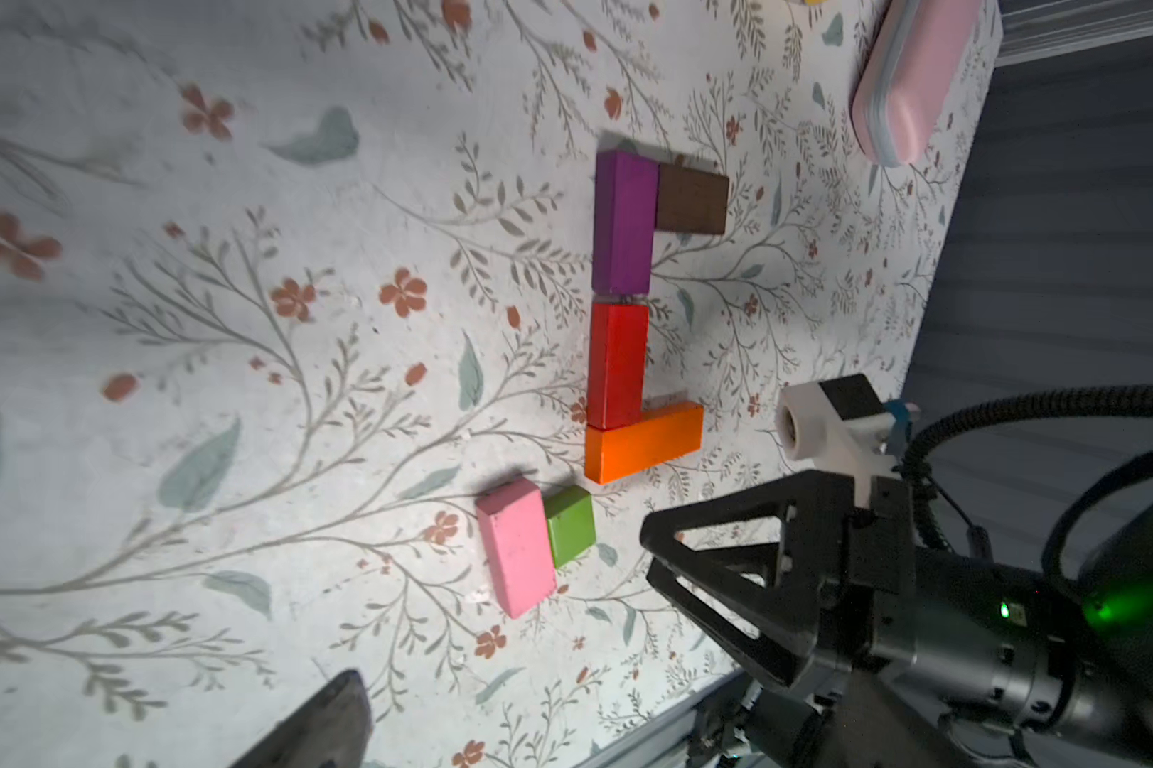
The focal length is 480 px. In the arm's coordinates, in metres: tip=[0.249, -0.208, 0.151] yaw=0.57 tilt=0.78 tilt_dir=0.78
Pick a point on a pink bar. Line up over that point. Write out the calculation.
Pink bar: pixel (512, 519)
Spot straight below the gripper: (369, 483)
Gap right in the image ≈ 0.053 m
Gap up in the image ≈ -0.029 m
Image right, in the arm's axes = (cos(yaw), sin(yaw)) = (cos(0.57), sin(0.57)) = (0.842, 0.540)
Image up, in the arm's axes = (-sin(yaw), cos(yaw)) = (-0.540, 0.842)
Move = gap right × image right + gap up × image up = 0.053 × (0.842, 0.540) + (-0.029) × (-0.540, 0.842) = (0.060, 0.004) m
New position = tip + move = (0.249, -0.208) + (0.060, 0.004) = (0.309, -0.204) m
Distance to move = √(0.060² + 0.004²) = 0.060 m
Lined up already (within 0.02 m)? 0.060 ≥ 0.02, so no
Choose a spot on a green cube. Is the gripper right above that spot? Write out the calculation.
Green cube: pixel (569, 507)
Spot straight below the gripper: (369, 483)
Gap right in the image ≈ 0.087 m
Gap up in the image ≈ -0.035 m
Image right, in the arm's axes = (cos(yaw), sin(yaw)) = (cos(0.57), sin(0.57)) = (0.842, 0.540)
Image up, in the arm's axes = (-sin(yaw), cos(yaw)) = (-0.540, 0.842)
Move = gap right × image right + gap up × image up = 0.087 × (0.842, 0.540) + (-0.035) × (-0.540, 0.842) = (0.092, 0.018) m
New position = tip + move = (0.249, -0.208) + (0.092, 0.018) = (0.341, -0.190) m
Distance to move = √(0.092² + 0.018²) = 0.094 m
Lined up (within 0.02 m)? 0.094 ≥ 0.02, so no
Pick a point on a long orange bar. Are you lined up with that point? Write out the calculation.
Long orange bar: pixel (663, 436)
Spot straight below the gripper: (369, 483)
Gap right in the image ≈ 0.156 m
Gap up in the image ≈ -0.016 m, ignoring height (the point only appears above the landing spot because of the viewpoint)
Image right, in the arm's axes = (cos(yaw), sin(yaw)) = (cos(0.57), sin(0.57)) = (0.842, 0.540)
Image up, in the arm's axes = (-sin(yaw), cos(yaw)) = (-0.540, 0.842)
Move = gap right × image right + gap up × image up = 0.156 × (0.842, 0.540) + (-0.016) × (-0.540, 0.842) = (0.140, 0.071) m
New position = tip + move = (0.249, -0.208) + (0.140, 0.071) = (0.389, -0.137) m
Distance to move = √(0.140² + 0.071²) = 0.157 m
Lined up (within 0.02 m)? 0.157 ≥ 0.02, so no
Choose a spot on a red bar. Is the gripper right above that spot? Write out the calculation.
Red bar: pixel (616, 321)
Spot straight below the gripper: (369, 483)
Gap right in the image ≈ 0.117 m
Gap up in the image ≈ 0.050 m
Image right, in the arm's axes = (cos(yaw), sin(yaw)) = (cos(0.57), sin(0.57)) = (0.842, 0.540)
Image up, in the arm's axes = (-sin(yaw), cos(yaw)) = (-0.540, 0.842)
Move = gap right × image right + gap up × image up = 0.117 × (0.842, 0.540) + 0.050 × (-0.540, 0.842) = (0.072, 0.105) m
New position = tip + move = (0.249, -0.208) + (0.072, 0.105) = (0.321, -0.103) m
Distance to move = √(0.072² + 0.105²) = 0.127 m
Lined up (within 0.02 m)? 0.127 ≥ 0.02, so no
